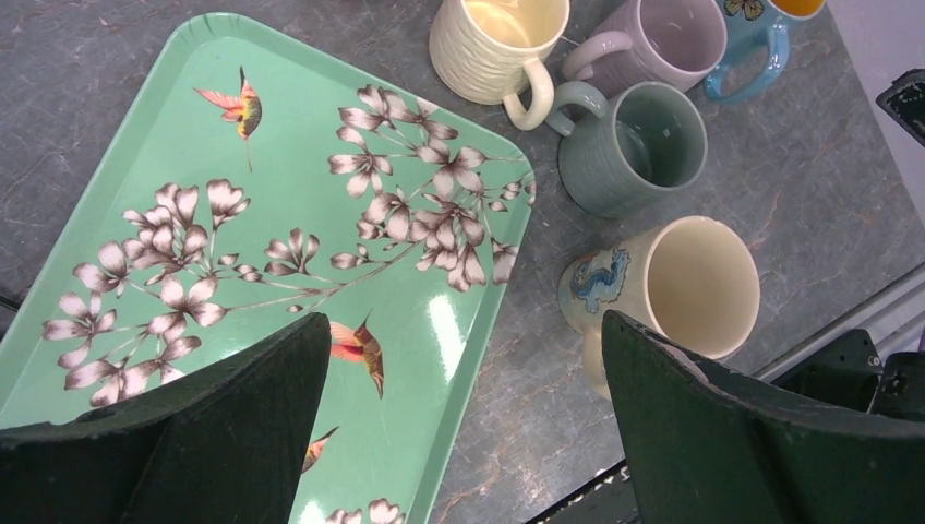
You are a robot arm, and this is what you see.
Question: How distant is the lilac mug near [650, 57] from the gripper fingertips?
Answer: 13.1 in.

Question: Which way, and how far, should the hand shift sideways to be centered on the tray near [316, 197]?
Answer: Left: 4.7 in.

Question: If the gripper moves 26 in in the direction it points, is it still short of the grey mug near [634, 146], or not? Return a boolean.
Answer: False

